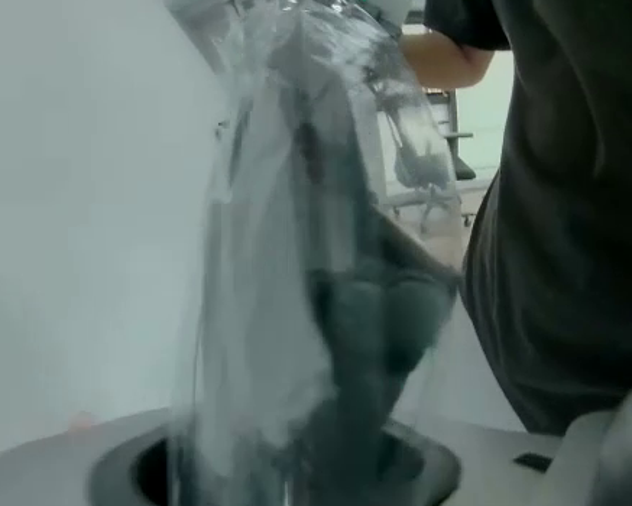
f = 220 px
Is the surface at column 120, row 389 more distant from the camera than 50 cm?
no
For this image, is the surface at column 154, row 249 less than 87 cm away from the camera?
yes
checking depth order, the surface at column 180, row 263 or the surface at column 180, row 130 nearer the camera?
the surface at column 180, row 263
